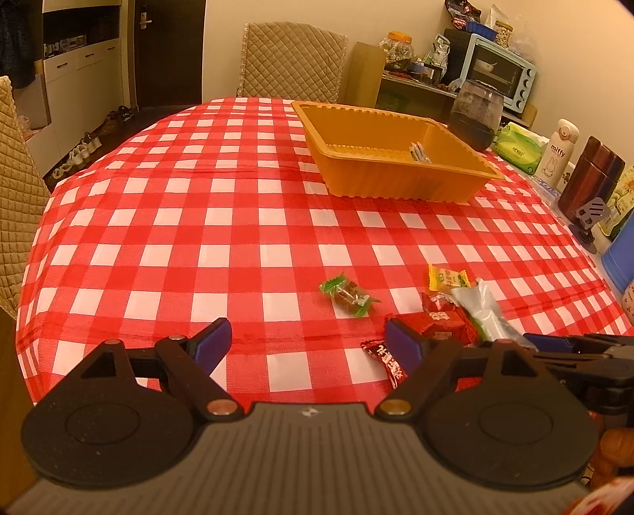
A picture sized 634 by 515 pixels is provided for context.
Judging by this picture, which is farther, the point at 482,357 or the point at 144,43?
the point at 144,43

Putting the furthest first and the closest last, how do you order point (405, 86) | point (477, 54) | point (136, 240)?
point (405, 86) → point (477, 54) → point (136, 240)

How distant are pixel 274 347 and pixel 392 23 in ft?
5.119

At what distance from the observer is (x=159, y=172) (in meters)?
0.335

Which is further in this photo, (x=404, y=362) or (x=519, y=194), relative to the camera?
(x=519, y=194)

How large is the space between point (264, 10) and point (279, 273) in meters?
1.390

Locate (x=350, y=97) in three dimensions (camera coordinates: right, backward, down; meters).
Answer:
(0.203, -1.292, -0.742)

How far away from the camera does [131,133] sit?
7.101 ft

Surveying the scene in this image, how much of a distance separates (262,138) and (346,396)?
1.300ft

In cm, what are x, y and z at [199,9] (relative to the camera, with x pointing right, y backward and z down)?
(-104.1, -196.5, -229.4)

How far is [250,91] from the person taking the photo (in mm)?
1091

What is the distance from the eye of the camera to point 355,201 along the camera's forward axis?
1.137 feet

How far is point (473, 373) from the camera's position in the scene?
0.082m

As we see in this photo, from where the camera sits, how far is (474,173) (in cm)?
32.2

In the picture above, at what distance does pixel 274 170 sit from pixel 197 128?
20.7 centimetres

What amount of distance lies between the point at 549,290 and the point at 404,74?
114.2cm

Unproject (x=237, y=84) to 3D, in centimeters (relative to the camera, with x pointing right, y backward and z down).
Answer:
(-35.3, -127.2, -82.2)

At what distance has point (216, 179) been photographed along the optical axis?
1.116 feet

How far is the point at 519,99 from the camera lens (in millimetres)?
1086

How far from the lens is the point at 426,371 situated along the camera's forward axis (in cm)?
7.4

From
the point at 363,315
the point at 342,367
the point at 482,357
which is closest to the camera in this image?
the point at 482,357

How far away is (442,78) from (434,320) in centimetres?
143.1

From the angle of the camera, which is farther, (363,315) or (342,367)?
(363,315)
